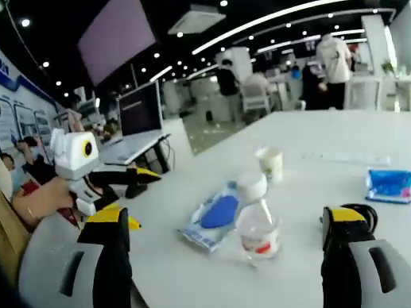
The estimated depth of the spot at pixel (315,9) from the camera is 2.44 metres.
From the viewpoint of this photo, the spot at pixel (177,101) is 5.14 metres away.
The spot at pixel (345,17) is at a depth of 2.34 metres.
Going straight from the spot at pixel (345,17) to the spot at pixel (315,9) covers 1.25 metres.
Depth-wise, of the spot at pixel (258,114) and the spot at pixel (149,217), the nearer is the spot at pixel (149,217).
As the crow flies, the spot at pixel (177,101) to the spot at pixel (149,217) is 5.10 metres.
